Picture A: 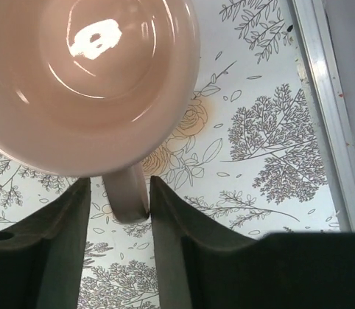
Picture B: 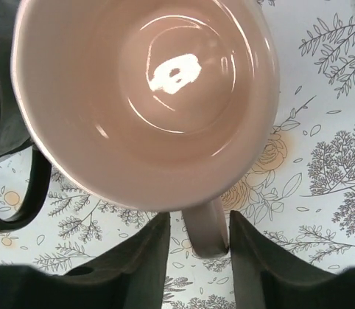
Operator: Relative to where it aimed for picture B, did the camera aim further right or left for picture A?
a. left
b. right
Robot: b.
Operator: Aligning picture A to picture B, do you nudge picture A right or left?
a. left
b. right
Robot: b.
